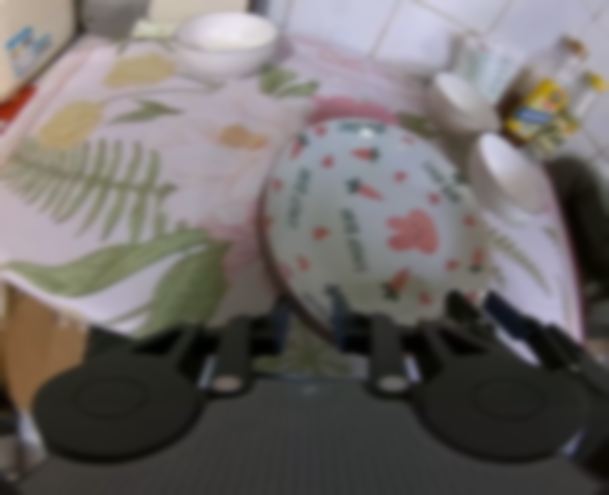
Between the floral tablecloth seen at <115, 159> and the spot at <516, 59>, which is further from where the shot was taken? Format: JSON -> {"estimate": "spot at <516, 59>"}
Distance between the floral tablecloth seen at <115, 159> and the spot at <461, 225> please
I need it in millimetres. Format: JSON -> {"estimate_mm": 330}
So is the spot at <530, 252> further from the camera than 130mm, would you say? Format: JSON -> {"estimate": true}
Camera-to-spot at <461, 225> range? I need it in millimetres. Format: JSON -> {"estimate_mm": 236}
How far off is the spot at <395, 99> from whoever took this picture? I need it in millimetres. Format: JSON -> {"estimate_mm": 354}
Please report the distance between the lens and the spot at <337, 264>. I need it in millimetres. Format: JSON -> {"estimate_mm": 201}
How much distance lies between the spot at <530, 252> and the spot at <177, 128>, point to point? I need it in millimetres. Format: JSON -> {"estimate_mm": 463}
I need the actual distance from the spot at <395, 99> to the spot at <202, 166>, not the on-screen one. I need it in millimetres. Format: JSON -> {"estimate_mm": 281}
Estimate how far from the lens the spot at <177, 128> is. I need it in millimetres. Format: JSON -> {"estimate_mm": 244}
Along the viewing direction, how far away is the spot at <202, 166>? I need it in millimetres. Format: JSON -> {"estimate_mm": 234}
